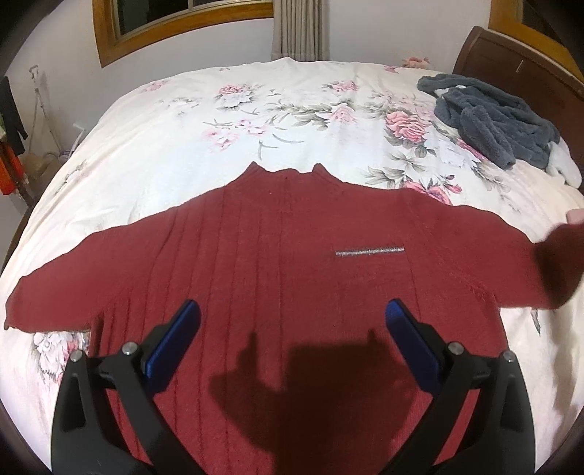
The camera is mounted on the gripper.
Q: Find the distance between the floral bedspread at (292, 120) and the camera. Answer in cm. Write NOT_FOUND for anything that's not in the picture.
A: 47.2
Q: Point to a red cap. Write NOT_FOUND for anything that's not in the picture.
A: NOT_FOUND
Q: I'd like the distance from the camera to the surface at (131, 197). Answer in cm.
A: 33.1
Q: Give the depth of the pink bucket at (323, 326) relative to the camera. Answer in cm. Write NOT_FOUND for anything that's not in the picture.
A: NOT_FOUND
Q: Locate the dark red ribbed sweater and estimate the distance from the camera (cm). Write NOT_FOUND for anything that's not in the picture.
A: (277, 263), 24.5 cm
